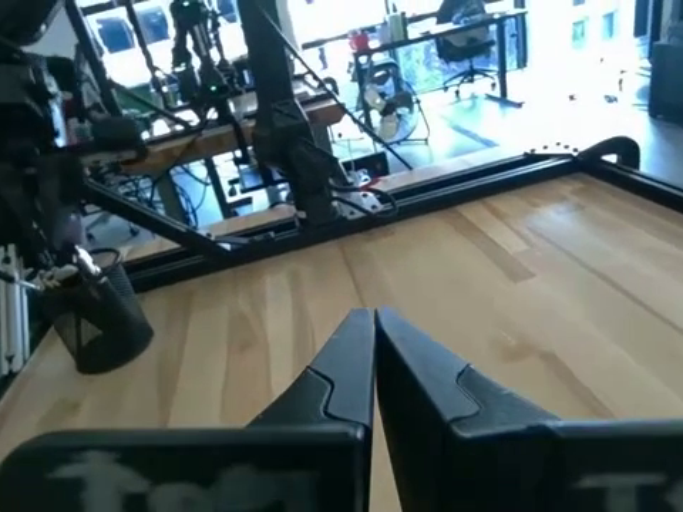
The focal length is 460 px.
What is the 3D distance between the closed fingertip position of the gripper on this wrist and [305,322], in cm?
36.3

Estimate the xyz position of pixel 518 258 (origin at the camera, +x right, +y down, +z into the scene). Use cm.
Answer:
(18.4, 0.2, 48.4)

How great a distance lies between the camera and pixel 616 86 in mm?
3707

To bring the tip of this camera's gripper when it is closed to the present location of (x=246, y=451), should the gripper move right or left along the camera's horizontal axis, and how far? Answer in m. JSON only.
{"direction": "left", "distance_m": 0.016}

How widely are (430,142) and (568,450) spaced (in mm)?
3690

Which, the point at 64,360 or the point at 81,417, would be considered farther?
the point at 64,360

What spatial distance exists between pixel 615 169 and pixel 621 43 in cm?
444.9

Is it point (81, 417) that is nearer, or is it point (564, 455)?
point (564, 455)

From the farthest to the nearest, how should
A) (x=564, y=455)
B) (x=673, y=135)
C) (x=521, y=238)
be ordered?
(x=673, y=135), (x=521, y=238), (x=564, y=455)

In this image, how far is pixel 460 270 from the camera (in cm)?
48.8

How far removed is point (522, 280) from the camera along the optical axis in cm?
44.7

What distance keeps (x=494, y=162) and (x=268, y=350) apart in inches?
17.91

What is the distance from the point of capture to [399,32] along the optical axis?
4.02 meters

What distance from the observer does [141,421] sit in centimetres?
38.6

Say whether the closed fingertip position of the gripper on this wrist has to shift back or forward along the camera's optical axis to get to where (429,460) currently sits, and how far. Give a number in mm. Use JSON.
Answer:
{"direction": "back", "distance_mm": 41}

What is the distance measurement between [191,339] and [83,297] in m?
0.11

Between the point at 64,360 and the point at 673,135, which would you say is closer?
the point at 64,360

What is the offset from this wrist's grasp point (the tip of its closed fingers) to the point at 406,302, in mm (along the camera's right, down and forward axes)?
(54, 28, 350)

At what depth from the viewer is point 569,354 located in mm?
352

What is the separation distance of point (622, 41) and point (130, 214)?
4.80 m

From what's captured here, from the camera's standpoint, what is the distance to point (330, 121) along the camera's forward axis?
5.212 ft

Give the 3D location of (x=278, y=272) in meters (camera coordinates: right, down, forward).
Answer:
(-0.078, 0.020, 0.574)

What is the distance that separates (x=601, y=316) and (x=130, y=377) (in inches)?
16.82

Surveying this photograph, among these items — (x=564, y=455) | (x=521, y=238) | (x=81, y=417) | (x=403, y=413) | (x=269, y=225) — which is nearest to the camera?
(x=564, y=455)

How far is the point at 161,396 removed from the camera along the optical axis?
1.342ft

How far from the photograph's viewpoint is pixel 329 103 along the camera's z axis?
1592mm

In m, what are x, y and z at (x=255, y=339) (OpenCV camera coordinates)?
(-0.085, 0.082, 0.457)
